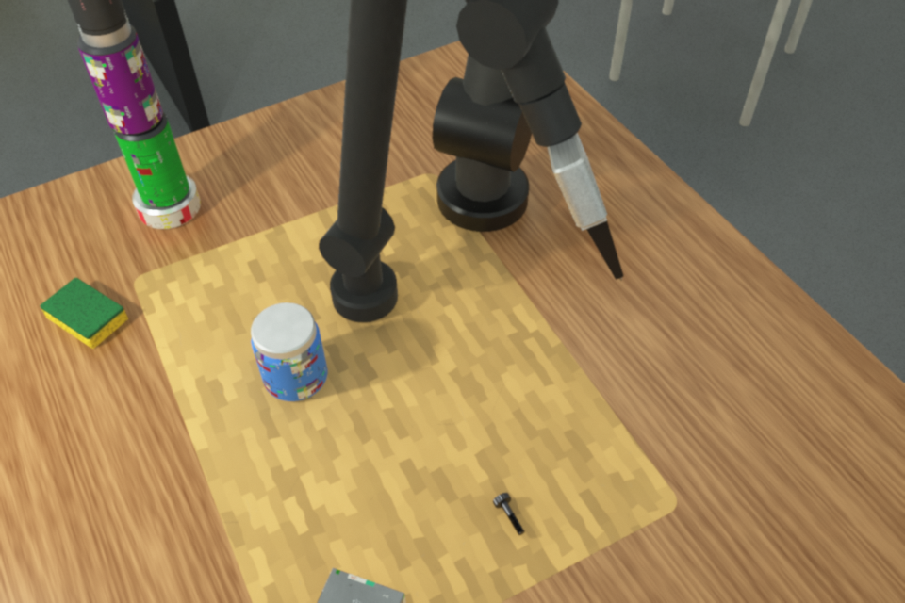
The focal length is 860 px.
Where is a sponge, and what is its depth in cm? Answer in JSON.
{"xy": [84, 312], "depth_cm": 105.0}
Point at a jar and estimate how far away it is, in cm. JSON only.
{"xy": [288, 351], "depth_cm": 92.2}
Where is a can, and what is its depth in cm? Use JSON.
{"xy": [123, 85], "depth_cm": 99.6}
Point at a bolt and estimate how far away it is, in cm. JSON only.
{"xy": [503, 504], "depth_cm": 89.9}
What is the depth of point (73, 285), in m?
1.077
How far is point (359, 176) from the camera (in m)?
0.884
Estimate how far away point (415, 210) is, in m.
1.191
